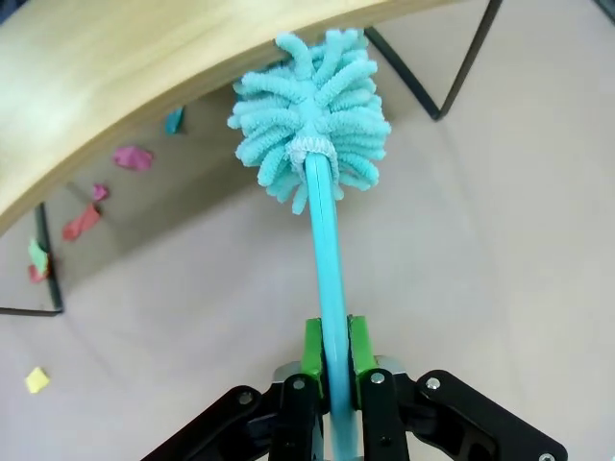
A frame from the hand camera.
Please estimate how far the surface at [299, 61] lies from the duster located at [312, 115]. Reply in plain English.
The distance of the surface at [299, 61] from the duster located at [312, 115] is about 2.3 centimeters.
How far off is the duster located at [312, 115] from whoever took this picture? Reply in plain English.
The distance between the lens and the duster located at [312, 115] is 13.0 centimeters.
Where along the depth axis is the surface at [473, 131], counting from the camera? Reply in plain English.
The surface at [473, 131] appears at a camera distance of 28.3 centimeters.
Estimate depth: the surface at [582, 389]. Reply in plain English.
The surface at [582, 389] sits 22.8 centimeters from the camera.
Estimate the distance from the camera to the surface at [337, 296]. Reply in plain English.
Measured from the camera, the surface at [337, 296] is 12.5 centimeters away.
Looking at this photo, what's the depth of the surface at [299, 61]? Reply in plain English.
The scene depth at the surface at [299, 61] is 12.7 centimeters.
